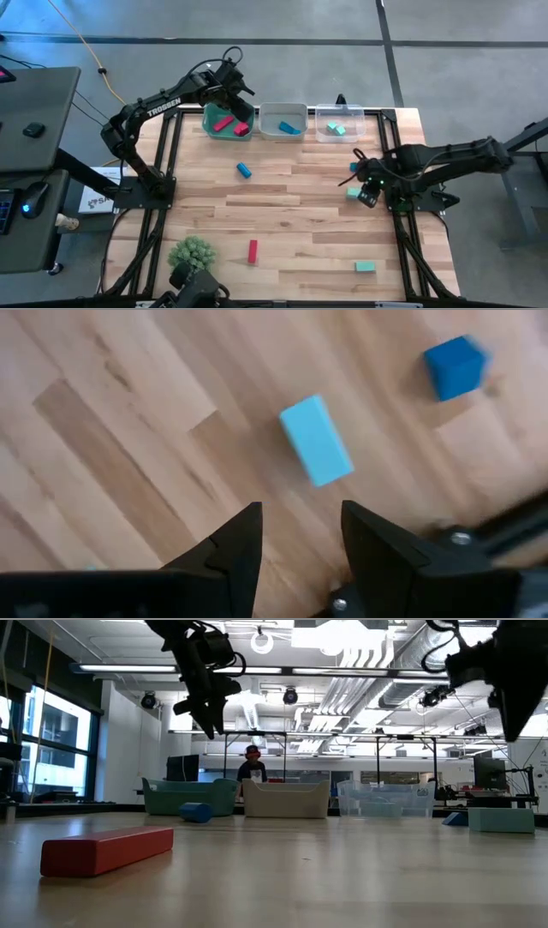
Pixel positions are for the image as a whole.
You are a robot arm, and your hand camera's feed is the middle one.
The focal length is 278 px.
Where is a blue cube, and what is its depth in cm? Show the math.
Location: (455, 366)
Edge pixels: (447, 341), (468, 391)
Span in the image = √((468 − 447)² + (391 − 341)²) = 54 px
Actual span ≈ 4.0 cm
Distance from the camera = focal length × actual span / span in the image = 278 × 4.0 / 54 = 20.6 cm
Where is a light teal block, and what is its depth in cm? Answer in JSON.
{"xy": [316, 439], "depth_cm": 19.7}
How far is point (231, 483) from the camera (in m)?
0.244
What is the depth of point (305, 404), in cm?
19.2
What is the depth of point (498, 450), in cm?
22.1
